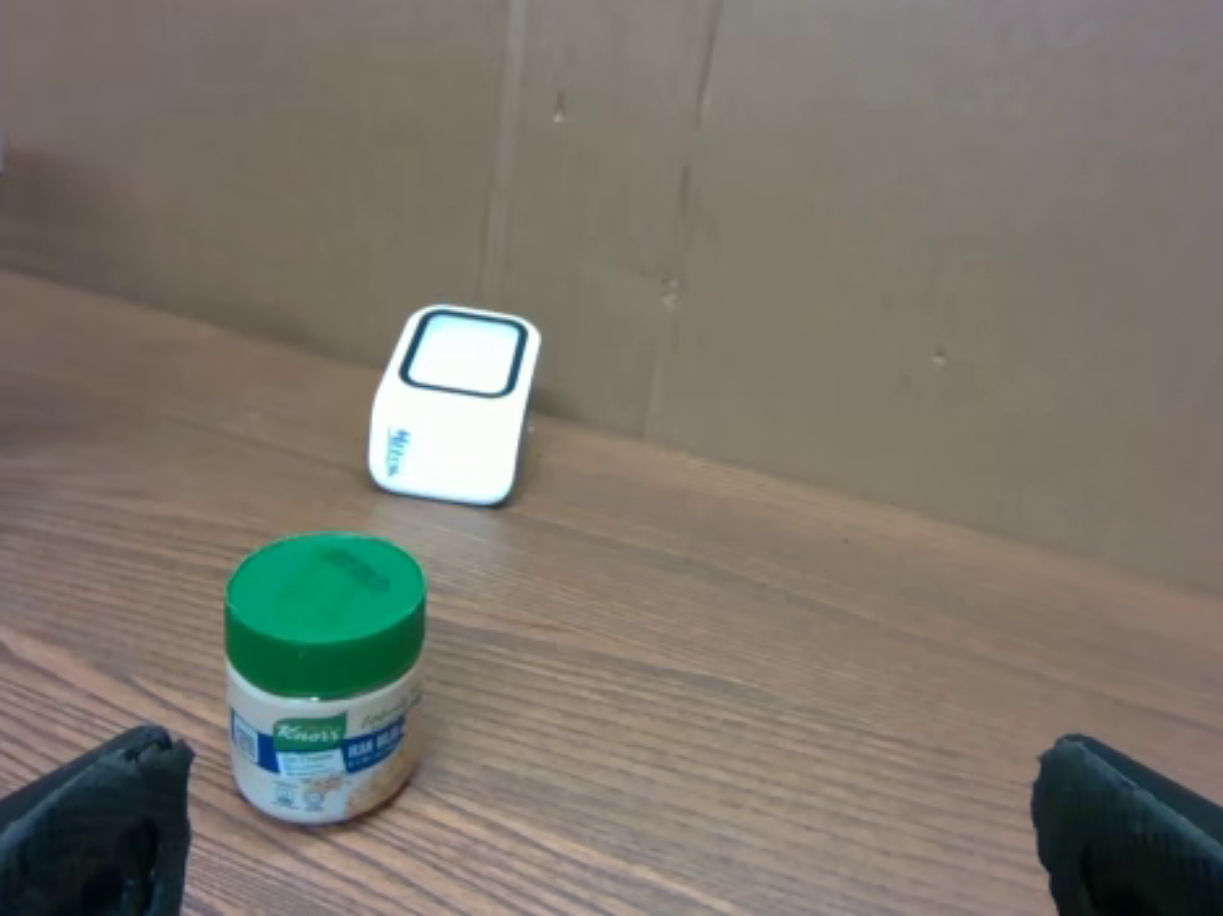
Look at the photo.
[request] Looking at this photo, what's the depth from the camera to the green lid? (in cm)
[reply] 26.7
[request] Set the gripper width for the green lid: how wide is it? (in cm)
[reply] 5.9
